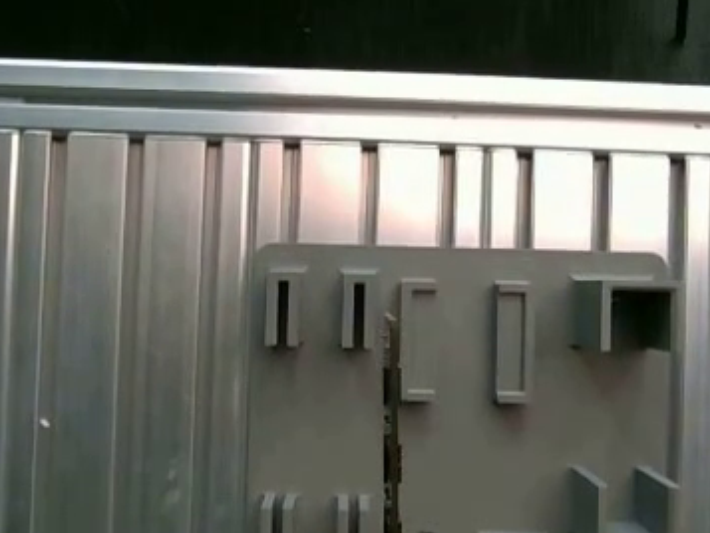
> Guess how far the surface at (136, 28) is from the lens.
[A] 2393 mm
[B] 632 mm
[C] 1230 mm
C
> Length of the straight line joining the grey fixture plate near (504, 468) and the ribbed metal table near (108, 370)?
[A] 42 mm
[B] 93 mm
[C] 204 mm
C
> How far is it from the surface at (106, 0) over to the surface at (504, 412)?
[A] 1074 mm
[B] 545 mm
A
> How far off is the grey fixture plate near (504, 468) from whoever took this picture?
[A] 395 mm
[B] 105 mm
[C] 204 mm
A
